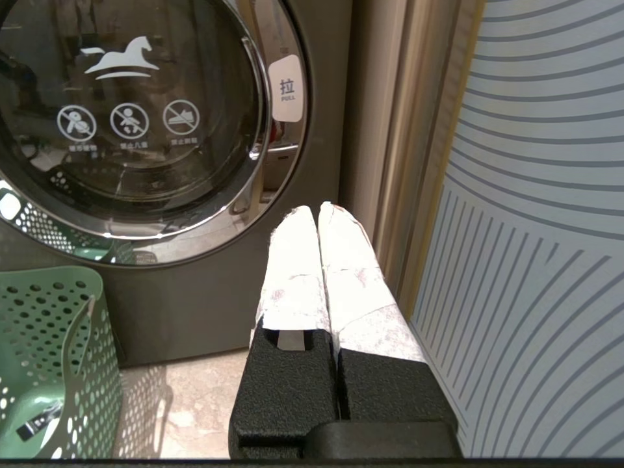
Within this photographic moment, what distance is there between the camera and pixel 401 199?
0.401 metres

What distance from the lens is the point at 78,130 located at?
586mm

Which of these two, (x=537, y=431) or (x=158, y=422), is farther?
(x=158, y=422)

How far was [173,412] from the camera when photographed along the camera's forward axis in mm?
824

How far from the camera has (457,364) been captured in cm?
39.6

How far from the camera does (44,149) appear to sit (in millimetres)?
589

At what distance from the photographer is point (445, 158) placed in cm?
36.2

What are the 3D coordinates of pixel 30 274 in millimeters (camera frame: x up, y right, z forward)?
(-70, -486, 693)

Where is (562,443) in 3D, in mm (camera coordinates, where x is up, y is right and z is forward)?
(-135, 161, 282)

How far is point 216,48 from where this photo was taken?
0.579 metres

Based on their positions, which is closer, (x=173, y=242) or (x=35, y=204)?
(x=35, y=204)

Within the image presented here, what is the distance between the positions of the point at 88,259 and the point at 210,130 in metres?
0.307

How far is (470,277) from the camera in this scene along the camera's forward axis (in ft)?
1.168

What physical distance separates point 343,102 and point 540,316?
19.54 inches

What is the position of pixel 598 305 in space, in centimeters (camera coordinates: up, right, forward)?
(-4.0, 15.8, 24.4)

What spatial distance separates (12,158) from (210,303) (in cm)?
42.0

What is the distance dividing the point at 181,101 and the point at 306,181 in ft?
0.804

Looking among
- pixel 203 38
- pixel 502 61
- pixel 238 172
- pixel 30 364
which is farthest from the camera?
pixel 30 364

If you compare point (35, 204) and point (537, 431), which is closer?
point (537, 431)

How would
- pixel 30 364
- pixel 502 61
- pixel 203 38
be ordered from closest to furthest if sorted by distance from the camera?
pixel 502 61 < pixel 203 38 < pixel 30 364

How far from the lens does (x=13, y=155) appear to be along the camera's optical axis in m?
0.580

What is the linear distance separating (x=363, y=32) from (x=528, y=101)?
43.9cm

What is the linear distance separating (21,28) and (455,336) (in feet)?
2.016
